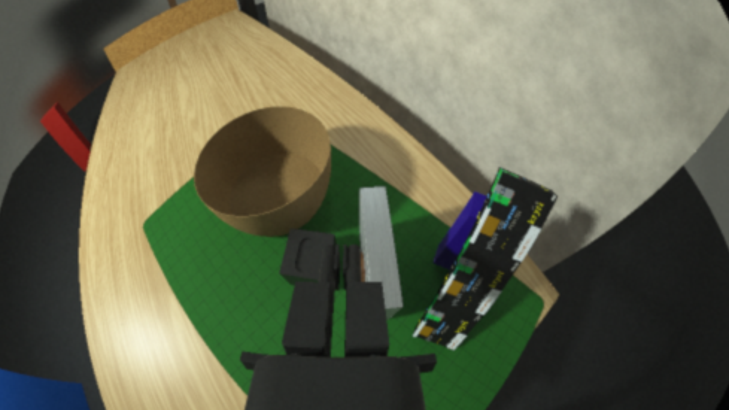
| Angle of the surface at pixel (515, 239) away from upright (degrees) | 33 |
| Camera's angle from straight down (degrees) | 31 |
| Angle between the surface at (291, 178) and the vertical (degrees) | 90 |
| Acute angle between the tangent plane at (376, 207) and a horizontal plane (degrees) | 0 |
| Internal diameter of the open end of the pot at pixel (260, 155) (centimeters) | 22.2 |
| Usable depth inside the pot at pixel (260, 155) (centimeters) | 10.5 |
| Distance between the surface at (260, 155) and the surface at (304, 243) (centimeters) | 24.9 |
